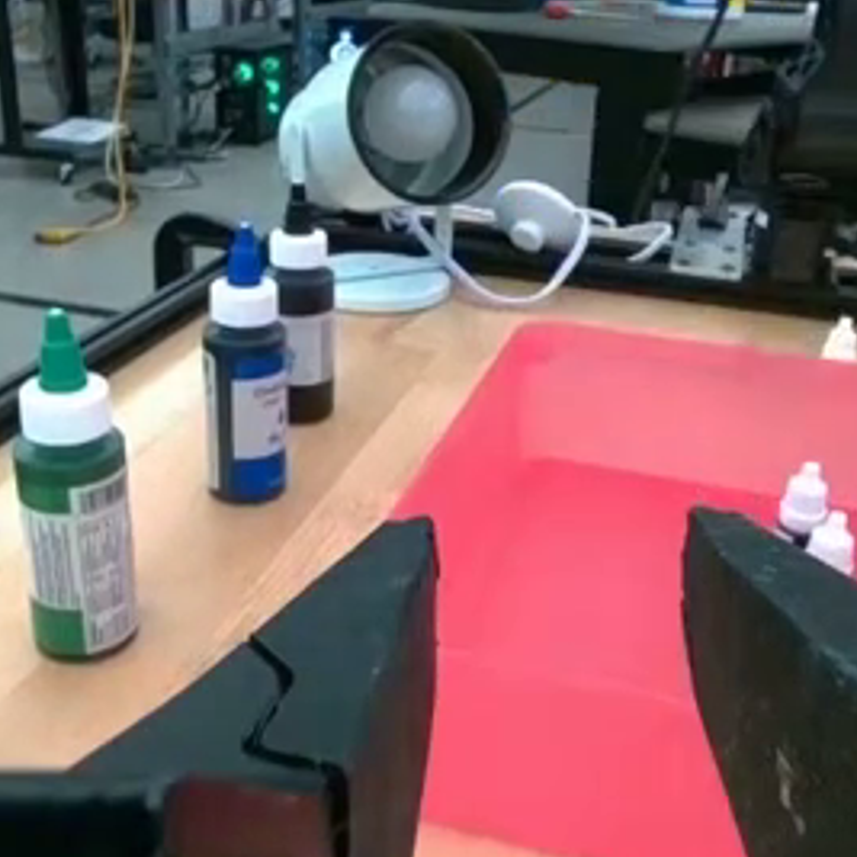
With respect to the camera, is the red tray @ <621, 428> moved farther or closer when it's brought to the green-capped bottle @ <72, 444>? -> Closer.
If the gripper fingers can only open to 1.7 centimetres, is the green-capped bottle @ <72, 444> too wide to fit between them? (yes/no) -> Yes.
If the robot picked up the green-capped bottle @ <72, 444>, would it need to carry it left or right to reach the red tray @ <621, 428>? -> Right.
